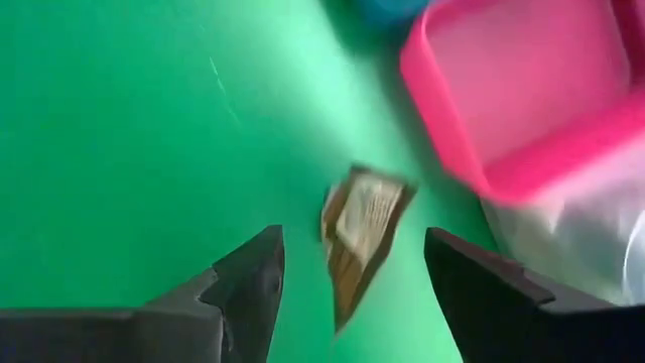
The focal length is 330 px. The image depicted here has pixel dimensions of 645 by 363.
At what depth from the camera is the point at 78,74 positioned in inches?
8.81

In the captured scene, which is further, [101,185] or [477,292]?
[101,185]

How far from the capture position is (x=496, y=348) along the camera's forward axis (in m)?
0.069

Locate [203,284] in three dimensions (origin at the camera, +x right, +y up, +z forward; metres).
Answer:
(-0.025, -0.021, 0.065)

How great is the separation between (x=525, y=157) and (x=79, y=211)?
1.099 feet

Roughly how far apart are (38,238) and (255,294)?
0.255 metres

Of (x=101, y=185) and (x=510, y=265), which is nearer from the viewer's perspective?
(x=510, y=265)

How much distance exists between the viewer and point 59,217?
0.236 metres

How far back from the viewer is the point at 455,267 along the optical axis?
3.33 inches

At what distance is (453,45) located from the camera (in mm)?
239

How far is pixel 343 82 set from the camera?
0.786 feet

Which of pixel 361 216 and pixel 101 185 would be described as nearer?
pixel 361 216

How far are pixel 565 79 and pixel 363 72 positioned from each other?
6.20 inches

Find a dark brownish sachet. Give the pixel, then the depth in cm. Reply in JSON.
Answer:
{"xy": [358, 237], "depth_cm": 17.5}

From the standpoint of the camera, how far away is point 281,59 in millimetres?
234

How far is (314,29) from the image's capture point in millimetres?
233

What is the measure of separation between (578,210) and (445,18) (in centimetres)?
15.2

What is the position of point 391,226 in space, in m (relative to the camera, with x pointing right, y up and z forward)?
(0.030, -0.021, 0.154)

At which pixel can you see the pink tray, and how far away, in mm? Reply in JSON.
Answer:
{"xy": [524, 91], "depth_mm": 248}
